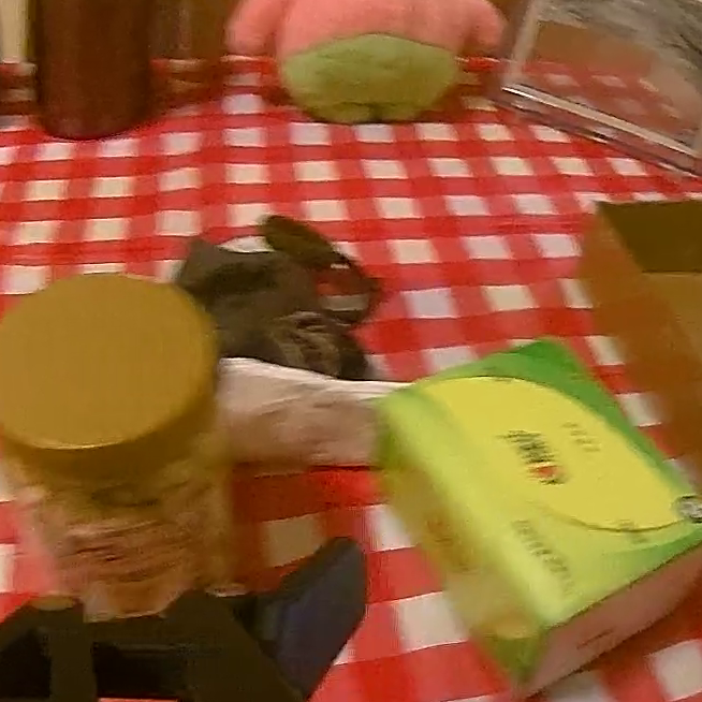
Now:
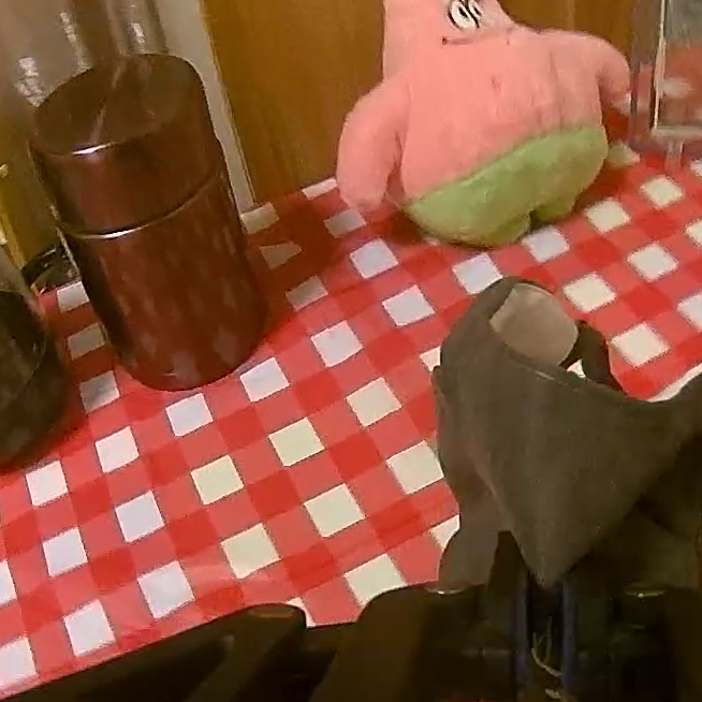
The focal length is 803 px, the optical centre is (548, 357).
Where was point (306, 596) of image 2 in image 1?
[50, 267]
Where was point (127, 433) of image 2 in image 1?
[10, 149]
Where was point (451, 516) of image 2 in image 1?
[179, 256]
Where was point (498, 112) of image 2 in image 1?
[359, 4]
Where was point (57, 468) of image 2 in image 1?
out of view
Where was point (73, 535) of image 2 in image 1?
out of view
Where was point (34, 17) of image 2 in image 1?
out of view
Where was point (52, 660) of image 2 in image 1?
out of view
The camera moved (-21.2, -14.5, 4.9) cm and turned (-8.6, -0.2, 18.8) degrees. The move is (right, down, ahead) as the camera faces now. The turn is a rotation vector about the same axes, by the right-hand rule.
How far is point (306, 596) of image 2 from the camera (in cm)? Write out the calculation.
In image 1: (50, 267)
Lens distortion: too large to triangulate
Depth ~ 40.3 cm
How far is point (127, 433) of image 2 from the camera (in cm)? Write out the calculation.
In image 1: (10, 149)
Lens distortion: too large to triangulate
Depth ~ 46.4 cm
